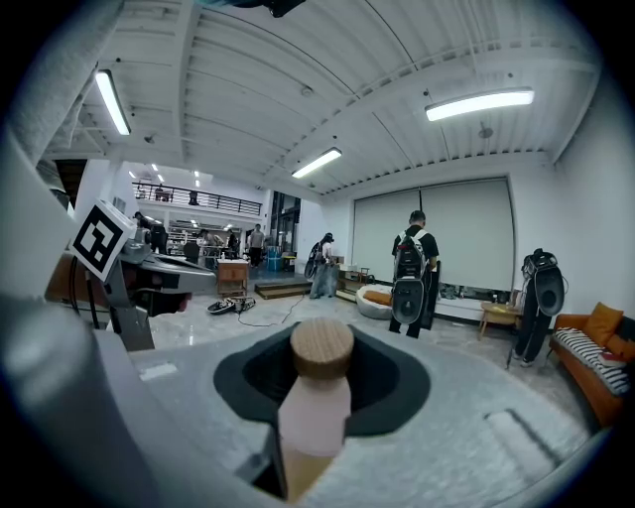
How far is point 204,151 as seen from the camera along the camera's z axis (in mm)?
2200

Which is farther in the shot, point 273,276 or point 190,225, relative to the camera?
point 190,225

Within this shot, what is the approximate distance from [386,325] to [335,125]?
313.0cm

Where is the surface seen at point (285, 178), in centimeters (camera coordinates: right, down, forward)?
(-97.5, -190.8, 364.6)

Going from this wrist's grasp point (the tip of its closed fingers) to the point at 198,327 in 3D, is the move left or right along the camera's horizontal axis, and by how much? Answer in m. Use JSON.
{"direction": "left", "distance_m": 1.670}

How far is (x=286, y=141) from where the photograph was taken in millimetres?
2216

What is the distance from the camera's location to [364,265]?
383.5cm

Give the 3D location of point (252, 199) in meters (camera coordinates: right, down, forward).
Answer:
(-4.270, -3.089, 8.383)

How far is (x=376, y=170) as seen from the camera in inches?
118.81

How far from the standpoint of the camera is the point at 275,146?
2.34m

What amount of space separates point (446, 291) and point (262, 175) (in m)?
4.87

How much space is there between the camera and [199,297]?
2.58 m

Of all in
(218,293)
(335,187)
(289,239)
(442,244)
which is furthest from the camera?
(289,239)

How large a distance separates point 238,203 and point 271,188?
221.76 inches

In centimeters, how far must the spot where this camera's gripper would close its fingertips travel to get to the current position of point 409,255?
161.1

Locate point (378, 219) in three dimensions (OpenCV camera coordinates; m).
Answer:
(1.427, -0.772, 3.595)

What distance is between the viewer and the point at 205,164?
2.54m

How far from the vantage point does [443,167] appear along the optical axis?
7.291 feet

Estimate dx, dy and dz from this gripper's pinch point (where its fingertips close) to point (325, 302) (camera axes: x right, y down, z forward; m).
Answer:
(0.094, 1.135, 3.183)

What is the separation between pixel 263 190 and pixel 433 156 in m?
9.03

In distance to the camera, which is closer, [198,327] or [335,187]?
[198,327]

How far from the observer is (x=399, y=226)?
10.469 ft

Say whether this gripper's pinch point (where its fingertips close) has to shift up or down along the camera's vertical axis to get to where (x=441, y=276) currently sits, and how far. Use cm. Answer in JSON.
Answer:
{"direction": "down", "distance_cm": 46.2}

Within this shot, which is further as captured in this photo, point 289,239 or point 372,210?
point 289,239

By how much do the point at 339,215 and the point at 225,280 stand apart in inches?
133.20

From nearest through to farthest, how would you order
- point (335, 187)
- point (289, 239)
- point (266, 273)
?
1. point (335, 187)
2. point (266, 273)
3. point (289, 239)

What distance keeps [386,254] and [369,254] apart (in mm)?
459
